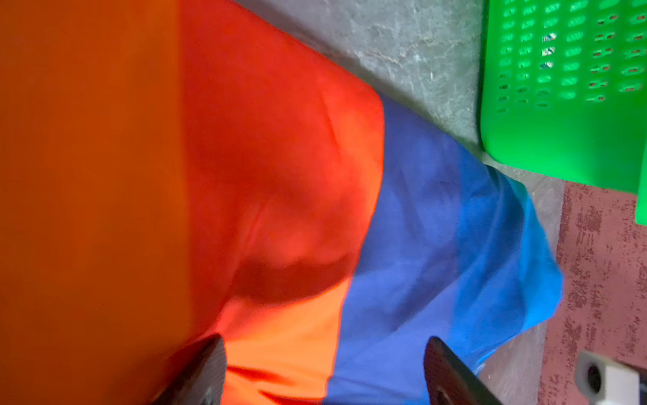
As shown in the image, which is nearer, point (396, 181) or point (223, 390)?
point (223, 390)

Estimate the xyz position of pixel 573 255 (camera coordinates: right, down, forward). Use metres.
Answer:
(0.463, 0.091, 0.495)

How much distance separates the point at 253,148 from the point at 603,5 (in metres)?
0.191

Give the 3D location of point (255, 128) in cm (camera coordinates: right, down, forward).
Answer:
(-2.3, -2.4, 9.2)

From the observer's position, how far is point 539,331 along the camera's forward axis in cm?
44.8

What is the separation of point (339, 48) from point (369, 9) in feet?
0.092

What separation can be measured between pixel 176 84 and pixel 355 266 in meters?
0.093

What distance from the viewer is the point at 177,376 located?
0.257 feet

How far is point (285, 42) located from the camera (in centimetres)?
9.6

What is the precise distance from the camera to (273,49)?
94 mm

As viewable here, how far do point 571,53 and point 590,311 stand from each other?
0.546m

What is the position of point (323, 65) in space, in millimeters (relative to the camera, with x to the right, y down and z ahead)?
(0, -51, 106)

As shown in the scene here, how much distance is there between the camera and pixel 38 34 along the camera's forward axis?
2.34 inches

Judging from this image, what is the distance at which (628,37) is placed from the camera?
13.1 cm

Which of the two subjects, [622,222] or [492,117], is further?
[622,222]

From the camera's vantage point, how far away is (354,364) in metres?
0.134

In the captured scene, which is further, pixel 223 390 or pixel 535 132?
pixel 535 132

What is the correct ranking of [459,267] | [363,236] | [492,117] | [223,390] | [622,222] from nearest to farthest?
[223,390], [363,236], [459,267], [492,117], [622,222]

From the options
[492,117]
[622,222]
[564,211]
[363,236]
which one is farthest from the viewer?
[564,211]

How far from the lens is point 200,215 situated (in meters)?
0.084

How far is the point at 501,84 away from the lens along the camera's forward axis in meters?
0.187

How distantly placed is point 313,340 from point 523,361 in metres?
0.450

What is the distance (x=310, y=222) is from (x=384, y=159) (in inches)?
1.85
